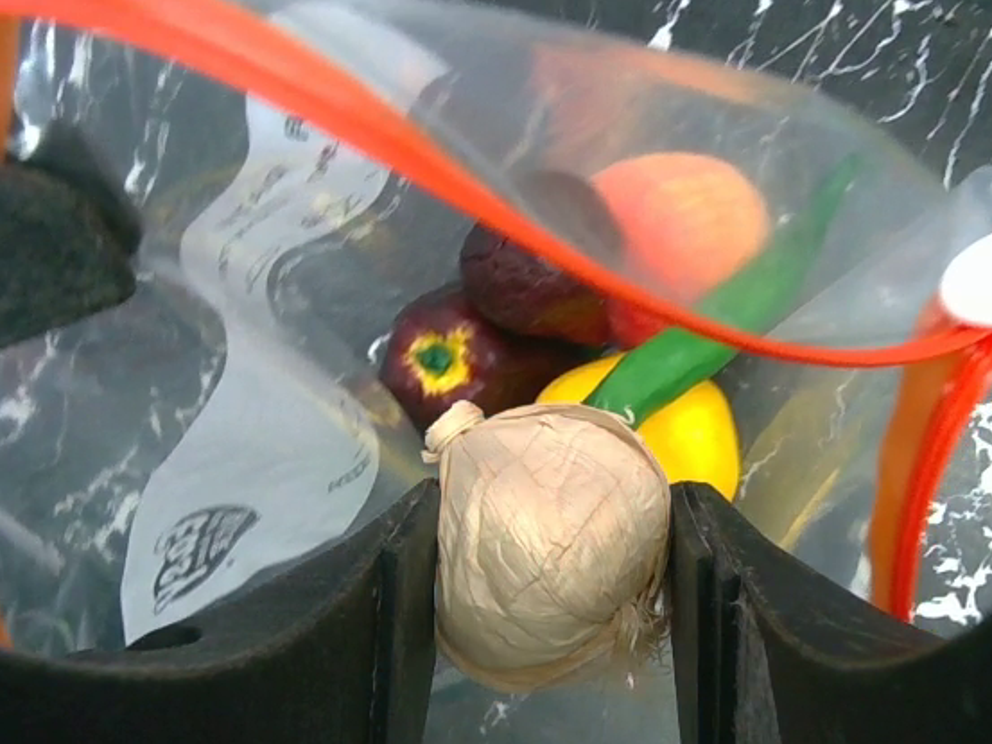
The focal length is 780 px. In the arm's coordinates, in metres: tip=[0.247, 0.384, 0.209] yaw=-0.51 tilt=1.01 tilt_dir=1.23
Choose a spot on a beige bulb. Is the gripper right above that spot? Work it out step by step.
Beige bulb: pixel (553, 479)
Going straight down, the gripper lands at: (560, 497)
Error right in the image ≈ 0.007 m
Error up in the image ≈ 0.003 m
Image right, in the arm's axes = (cos(yaw), sin(yaw)) = (cos(-0.51), sin(-0.51)) = (0.873, -0.488)
Image up, in the arm's axes = (-sin(yaw), cos(yaw)) = (0.488, 0.873)
Move = error right × image right + error up × image up = 0.007 × (0.873, -0.488) + 0.003 × (0.488, 0.873) = (0.008, -0.001) m
Target = tip + move = (0.247, 0.384) + (0.008, -0.001) = (0.255, 0.383) m
Length of the move = √(0.008² + (-0.001)²) = 0.008 m
Lined up (within 0.02 m)? 0.008 < 0.02, so yes
